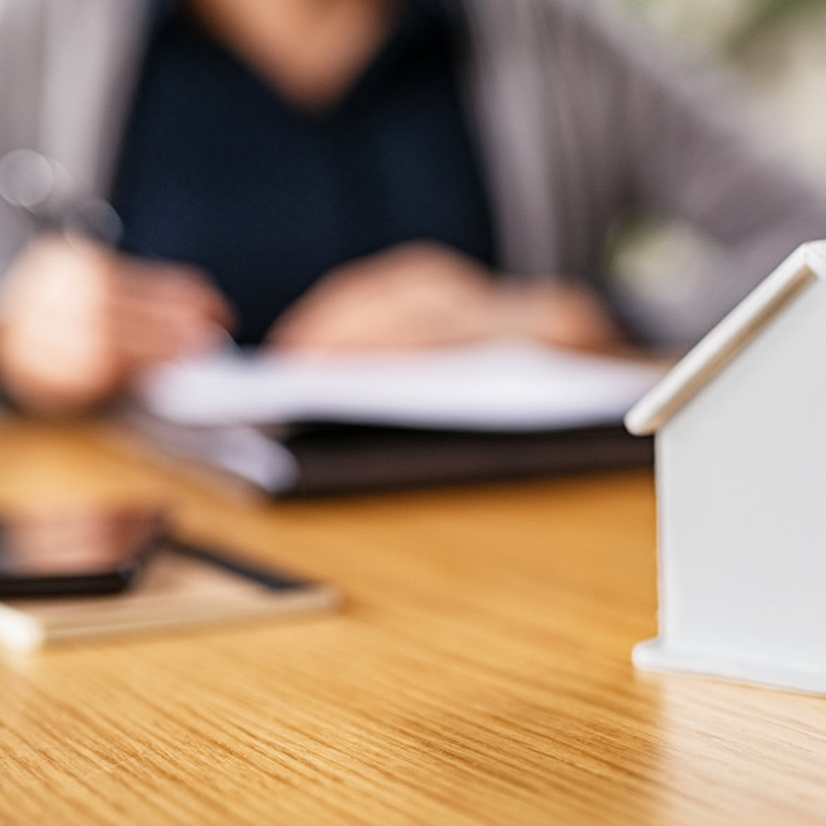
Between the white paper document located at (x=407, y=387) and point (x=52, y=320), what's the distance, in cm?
approximately 29.9 centimetres
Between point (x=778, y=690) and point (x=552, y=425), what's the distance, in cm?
approximately 38.8 centimetres
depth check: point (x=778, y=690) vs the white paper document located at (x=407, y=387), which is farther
the white paper document located at (x=407, y=387)
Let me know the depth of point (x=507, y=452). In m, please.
approximately 0.905 metres
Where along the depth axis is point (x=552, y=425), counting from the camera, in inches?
approximately 35.9 inches
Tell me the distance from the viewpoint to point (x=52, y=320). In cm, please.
approximately 119.2 centimetres
